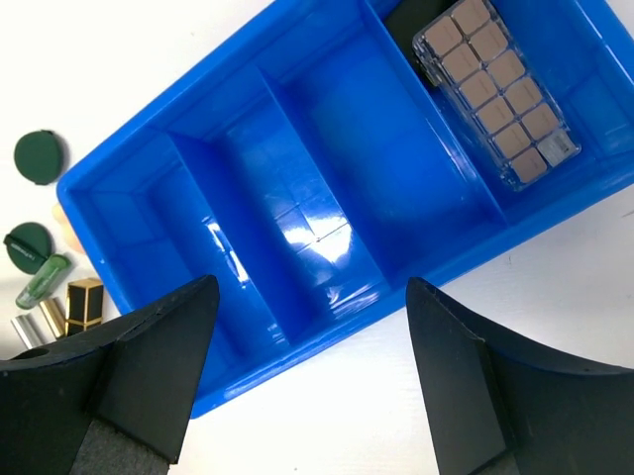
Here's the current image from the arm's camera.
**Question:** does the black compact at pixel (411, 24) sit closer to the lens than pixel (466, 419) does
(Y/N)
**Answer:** N

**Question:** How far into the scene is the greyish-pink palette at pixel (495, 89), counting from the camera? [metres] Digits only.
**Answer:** 0.256

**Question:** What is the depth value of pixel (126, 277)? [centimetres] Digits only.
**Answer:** 28.7

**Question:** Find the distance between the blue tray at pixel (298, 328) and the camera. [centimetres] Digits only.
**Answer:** 29.4

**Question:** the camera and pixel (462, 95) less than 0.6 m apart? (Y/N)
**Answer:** Y

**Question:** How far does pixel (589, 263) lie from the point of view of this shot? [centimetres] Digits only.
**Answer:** 27.7

